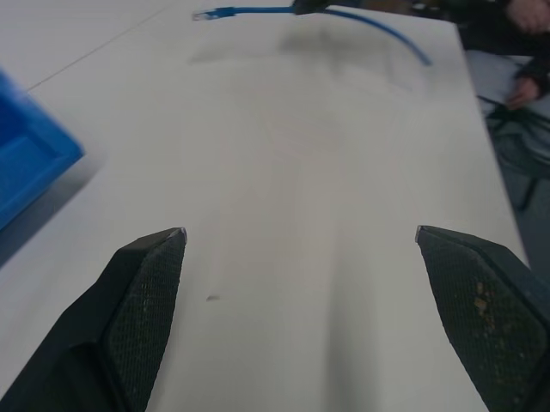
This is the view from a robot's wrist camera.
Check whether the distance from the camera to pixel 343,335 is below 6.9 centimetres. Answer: No
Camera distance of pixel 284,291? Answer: 17.2 centimetres
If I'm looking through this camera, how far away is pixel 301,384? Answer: 14.1 centimetres
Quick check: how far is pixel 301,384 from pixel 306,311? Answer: 3.4 centimetres
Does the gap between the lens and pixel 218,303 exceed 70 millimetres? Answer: Yes
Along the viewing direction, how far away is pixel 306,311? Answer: 16.6 centimetres
